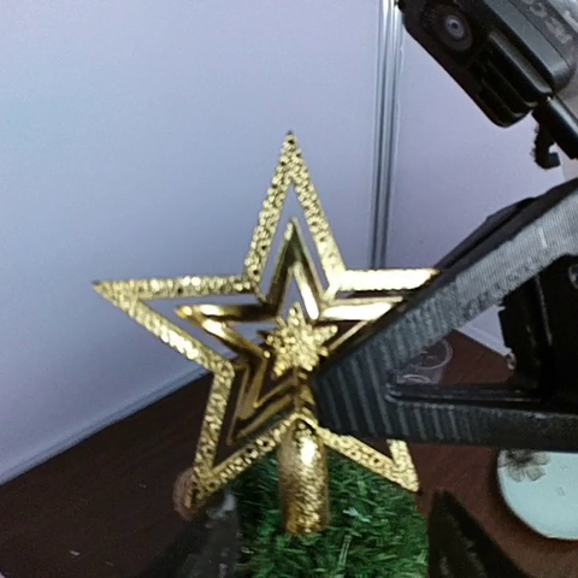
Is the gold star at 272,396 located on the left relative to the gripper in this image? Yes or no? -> Yes
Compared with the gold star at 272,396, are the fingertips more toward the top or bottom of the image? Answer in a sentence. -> The fingertips are nearer the bottom of the image than the gold star at 272,396.
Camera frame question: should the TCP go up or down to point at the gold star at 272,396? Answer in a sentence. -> To point right at the gold star at 272,396, the image-frame shift for the gripper is up.
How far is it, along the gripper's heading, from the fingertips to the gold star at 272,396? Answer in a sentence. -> To be level with the gold star at 272,396, the gripper must still advance 10 mm.
